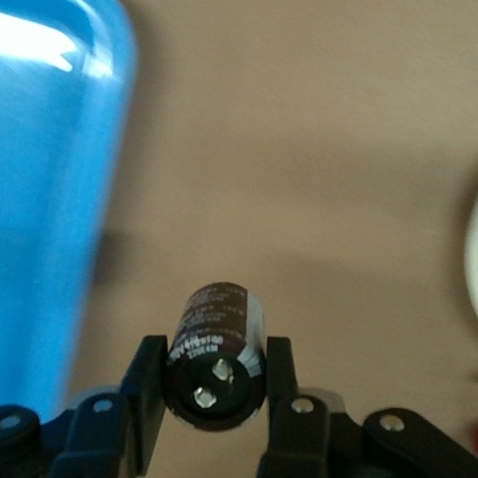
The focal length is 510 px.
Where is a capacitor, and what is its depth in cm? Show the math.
Position in the image: (214, 374)
Edges: (168, 356), (264, 356)
Size in pixels = 264 - 168 = 96 px
Actual size ≈ 2.7 cm
Distance = focal length × actual size / size in pixels = 510 × 2.7 / 96 = 14.3 cm
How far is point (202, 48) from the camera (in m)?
0.253
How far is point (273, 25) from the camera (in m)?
0.254
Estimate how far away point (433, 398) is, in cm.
30.0
